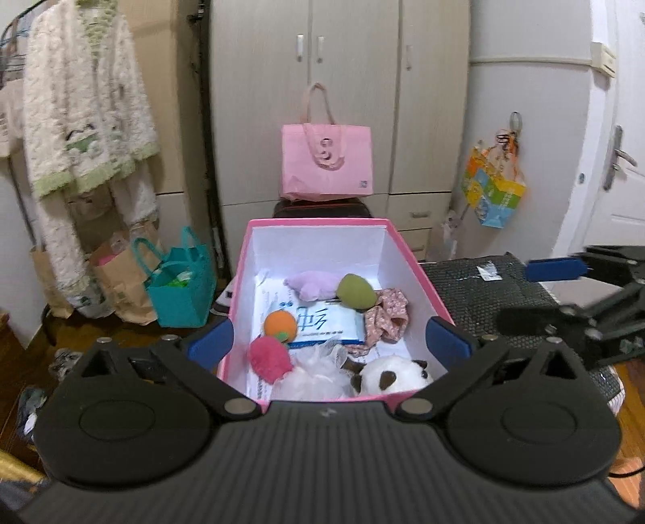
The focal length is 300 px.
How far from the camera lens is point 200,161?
1275 mm

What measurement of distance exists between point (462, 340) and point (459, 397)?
4.4cm

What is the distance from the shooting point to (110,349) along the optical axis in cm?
7.8

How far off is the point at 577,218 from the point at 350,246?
80.1 centimetres

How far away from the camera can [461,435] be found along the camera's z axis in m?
0.046

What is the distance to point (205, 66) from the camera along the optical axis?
3.010 ft

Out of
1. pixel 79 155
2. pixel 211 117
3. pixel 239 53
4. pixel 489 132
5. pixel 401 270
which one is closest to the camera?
pixel 401 270

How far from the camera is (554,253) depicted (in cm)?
76.6

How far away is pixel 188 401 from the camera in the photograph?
0.057 metres

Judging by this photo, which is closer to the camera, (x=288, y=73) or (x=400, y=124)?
(x=288, y=73)

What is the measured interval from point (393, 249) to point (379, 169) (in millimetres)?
863

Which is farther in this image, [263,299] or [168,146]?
[168,146]

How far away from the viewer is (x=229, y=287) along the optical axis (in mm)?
539

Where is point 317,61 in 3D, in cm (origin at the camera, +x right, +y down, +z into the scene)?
(-2.9, -67.4, 93.0)

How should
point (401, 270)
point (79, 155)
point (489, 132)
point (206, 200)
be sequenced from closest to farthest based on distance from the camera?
point (401, 270), point (79, 155), point (489, 132), point (206, 200)

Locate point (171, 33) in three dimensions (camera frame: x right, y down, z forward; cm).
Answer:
(-59.1, -82.8, 81.7)

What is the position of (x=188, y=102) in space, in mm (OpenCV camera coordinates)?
(-591, -628, 1088)

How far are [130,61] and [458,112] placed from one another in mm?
1332

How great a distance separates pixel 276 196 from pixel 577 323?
3.701 ft

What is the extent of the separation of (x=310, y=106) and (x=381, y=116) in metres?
0.285

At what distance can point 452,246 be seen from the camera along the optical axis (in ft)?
4.263

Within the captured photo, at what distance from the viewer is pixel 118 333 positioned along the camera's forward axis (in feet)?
3.617

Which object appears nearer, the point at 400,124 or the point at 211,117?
the point at 211,117
